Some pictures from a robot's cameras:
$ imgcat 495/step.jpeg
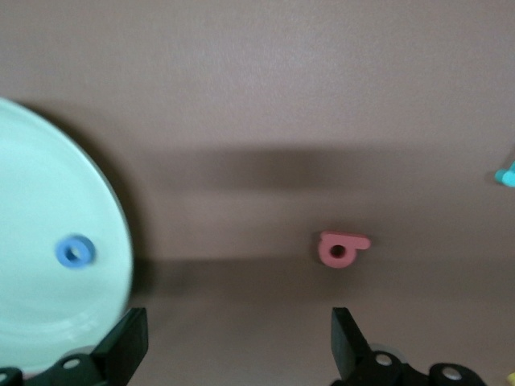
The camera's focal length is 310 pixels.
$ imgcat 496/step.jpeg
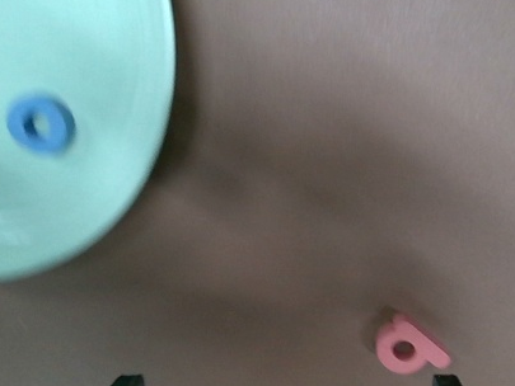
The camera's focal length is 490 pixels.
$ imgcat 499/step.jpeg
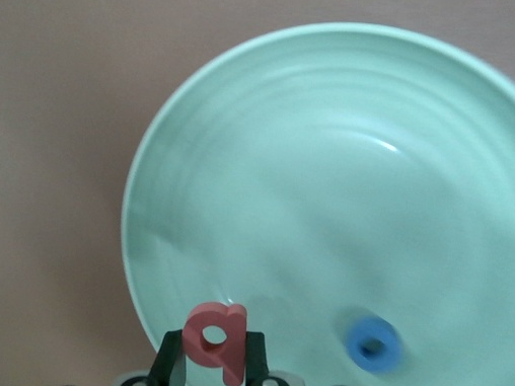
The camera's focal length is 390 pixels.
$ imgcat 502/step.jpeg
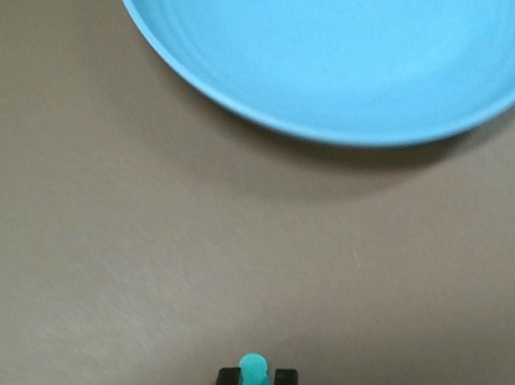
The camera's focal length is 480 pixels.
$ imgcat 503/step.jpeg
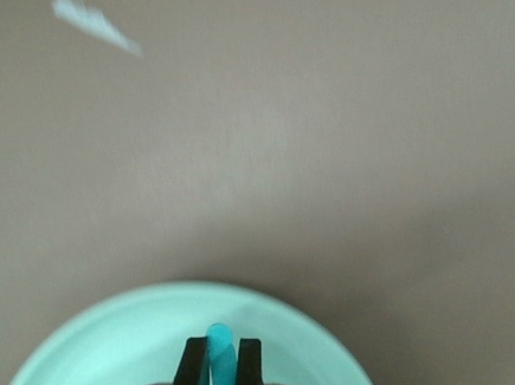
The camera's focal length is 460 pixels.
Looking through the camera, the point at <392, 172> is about 24.7 cm away.
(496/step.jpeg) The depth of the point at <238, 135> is 21.3 cm.
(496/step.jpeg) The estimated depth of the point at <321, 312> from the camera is 23.2 cm.
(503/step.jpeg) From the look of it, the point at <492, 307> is 24.6 cm from the camera.
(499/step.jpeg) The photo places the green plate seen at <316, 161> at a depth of 18.1 cm.
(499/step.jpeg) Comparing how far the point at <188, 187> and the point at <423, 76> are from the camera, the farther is the point at <188, 187>.
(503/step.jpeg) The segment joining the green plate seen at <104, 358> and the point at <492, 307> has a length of 20.5 cm.
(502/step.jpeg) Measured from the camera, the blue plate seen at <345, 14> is 22.0 cm away.
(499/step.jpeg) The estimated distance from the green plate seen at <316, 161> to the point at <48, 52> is 16.9 cm.
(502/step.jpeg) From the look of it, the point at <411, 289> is 18.3 cm from the camera.
